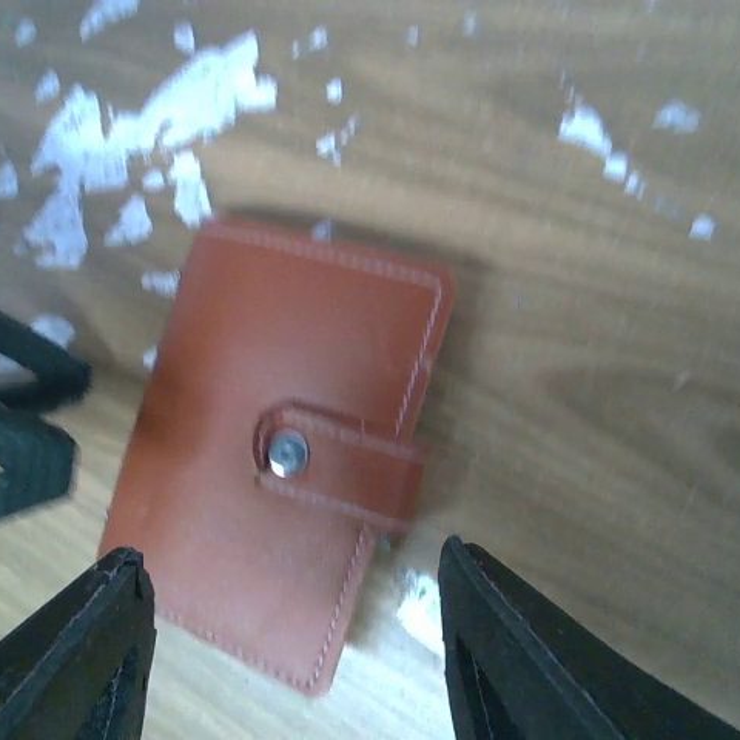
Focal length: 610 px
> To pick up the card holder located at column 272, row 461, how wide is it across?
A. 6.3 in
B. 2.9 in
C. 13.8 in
B. 2.9 in
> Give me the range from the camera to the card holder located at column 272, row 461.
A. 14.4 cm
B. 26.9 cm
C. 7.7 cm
A. 14.4 cm
